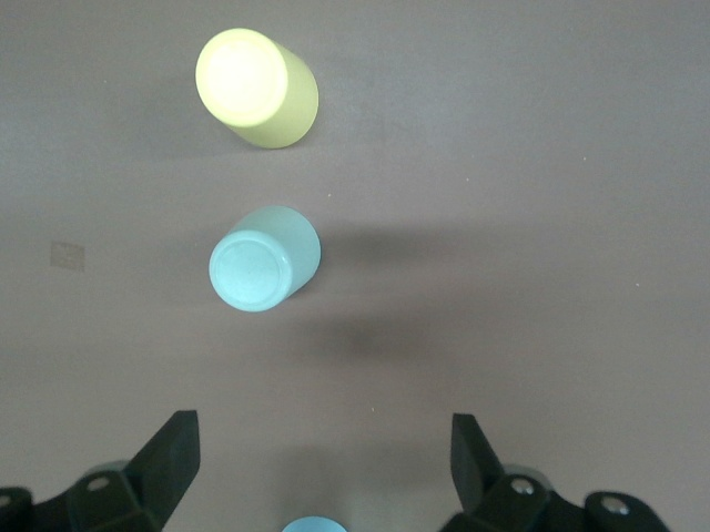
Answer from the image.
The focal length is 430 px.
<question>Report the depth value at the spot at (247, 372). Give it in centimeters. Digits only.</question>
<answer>39.3</answer>
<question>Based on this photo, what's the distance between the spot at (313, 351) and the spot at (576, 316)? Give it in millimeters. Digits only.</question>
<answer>233</answer>
